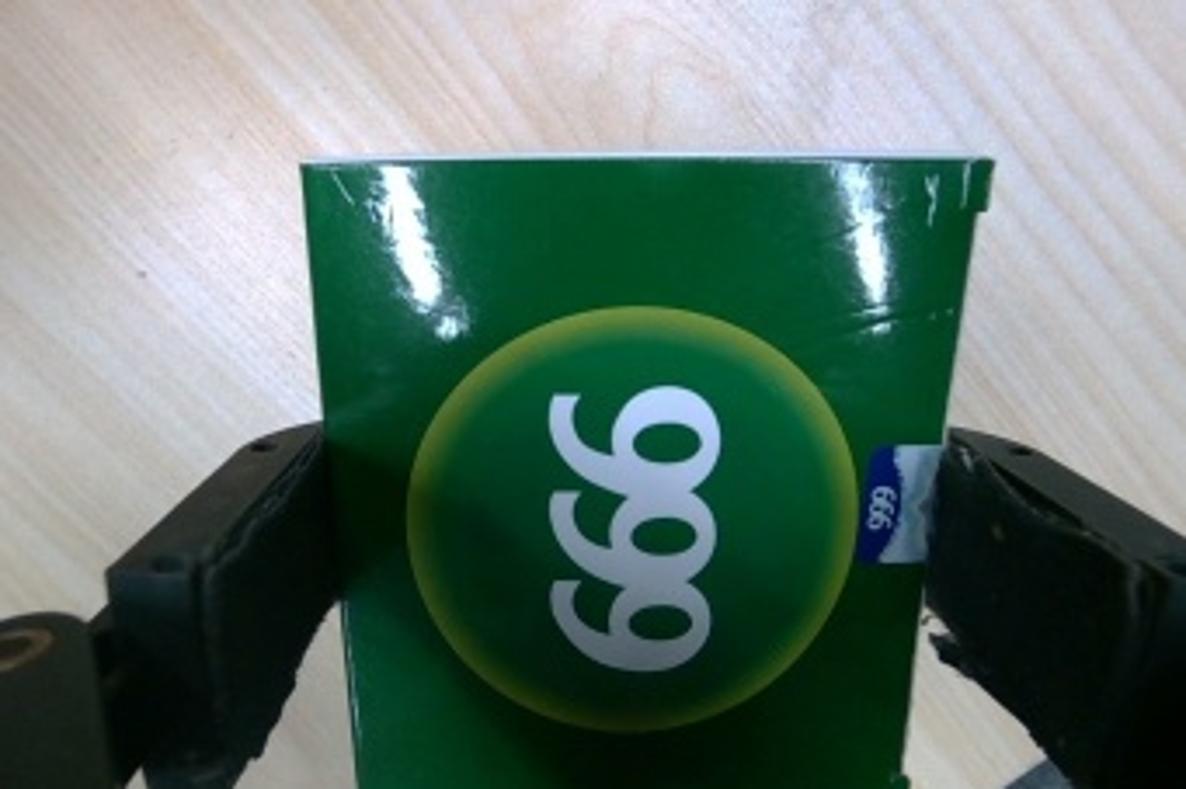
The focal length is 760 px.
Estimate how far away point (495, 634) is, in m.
0.095
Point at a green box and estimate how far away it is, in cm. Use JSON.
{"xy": [638, 338], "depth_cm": 8.5}
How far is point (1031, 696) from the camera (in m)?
0.076
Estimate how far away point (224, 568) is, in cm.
6.7
